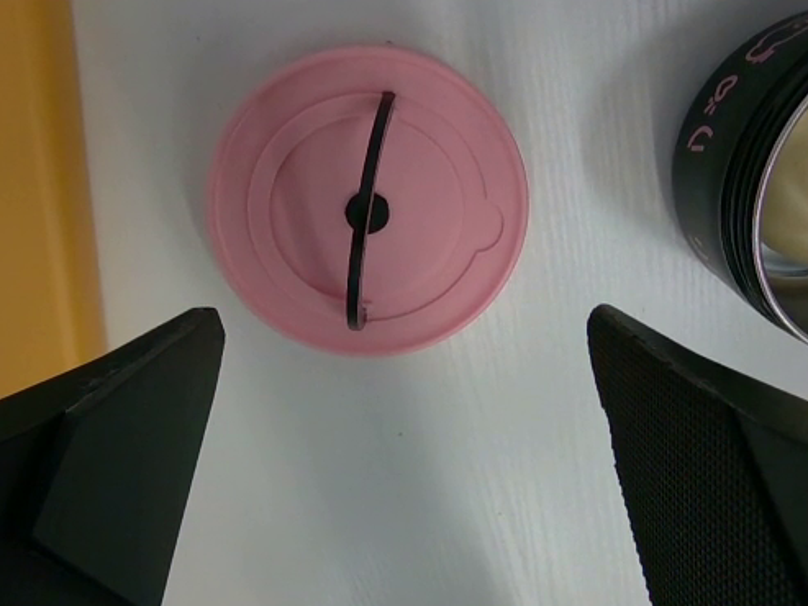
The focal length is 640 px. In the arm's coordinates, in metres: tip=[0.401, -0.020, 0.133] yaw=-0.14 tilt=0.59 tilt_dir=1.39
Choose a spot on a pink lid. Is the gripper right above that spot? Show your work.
Pink lid: pixel (290, 164)
Spot straight below the gripper: (394, 217)
Gap right in the picture ≈ -0.038 m
Gap up in the picture ≈ 0.021 m
Picture right, in the arm's axes = (cos(yaw), sin(yaw)) = (cos(-0.14), sin(-0.14)) = (0.990, -0.140)
Picture up, in the arm's axes = (-sin(yaw), cos(yaw)) = (0.140, 0.990)
Move = gap right * picture right + gap up * picture up = -0.038 * (0.990, -0.140) + 0.021 * (0.140, 0.990) = (-0.035, 0.026) m
Target = tip + move = (0.401, -0.020) + (-0.035, 0.026) = (0.366, 0.006) m
Length of the move = sqrt((-0.035)^2 + 0.026^2) = 0.044 m
Lined up (within 0.02 m)? 0.044 >= 0.02, so no
